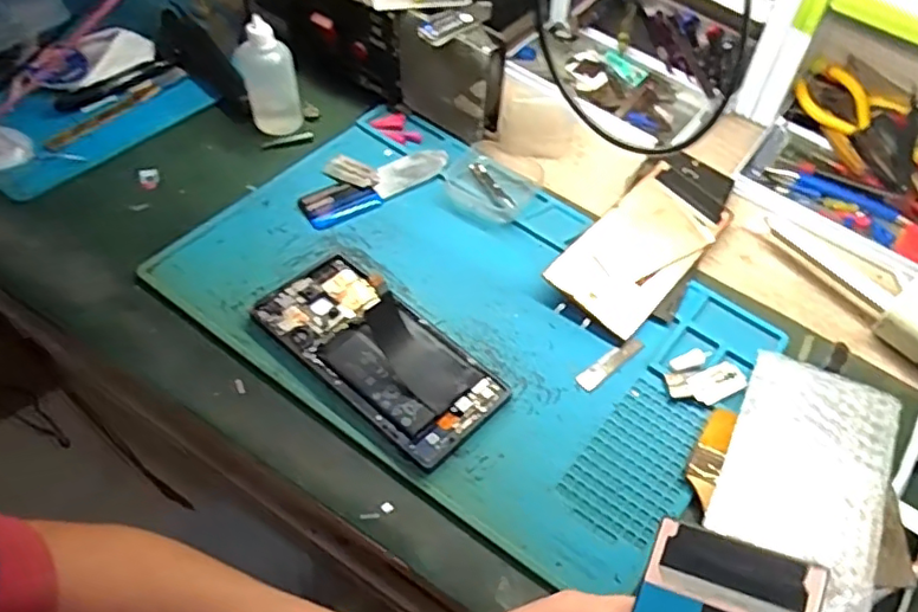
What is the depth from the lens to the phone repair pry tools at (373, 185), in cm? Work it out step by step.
Opposite edges: (303, 215), (444, 151)
Physical span across the line of sight: about 11.8 cm
Apparent span = sqrt((444 - 303)^2 + (215 - 151)^2) = 155 px
Focal length: about 660 px
Distance = focal length * physical span / apparent span = 660 * 11.8 / 155 = 50.2 cm
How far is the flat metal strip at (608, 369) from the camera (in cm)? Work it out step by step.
Opposite edges: (579, 387), (640, 341)
Physical span across the line of sight: about 5.2 cm
Apparent span = sqrt((640 - 579)^2 + (387 - 341)^2) = 76 px
Distance = focal length * physical span / apparent span = 660 * 5.2 / 76 = 45.2 cm
